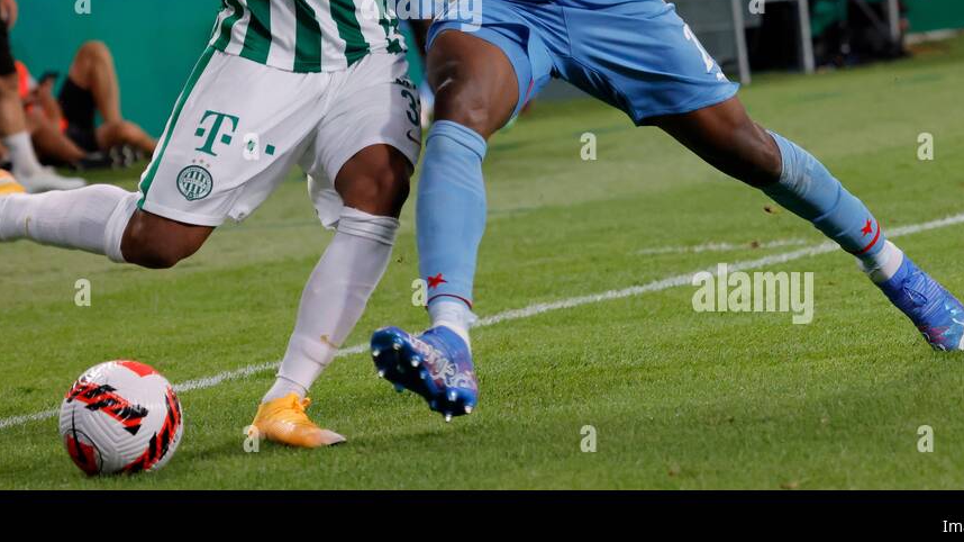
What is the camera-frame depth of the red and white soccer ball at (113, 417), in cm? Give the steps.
Edge pixels: (58, 417), (183, 417)
True size across the line of sight ≈ 30.6 cm
Apparent size = 183 - 58 = 125 px
Focal length ≈ 2130 px
Depth = focal length * true size / apparent size = 2130 * 30.6 / 125 = 521.4 cm
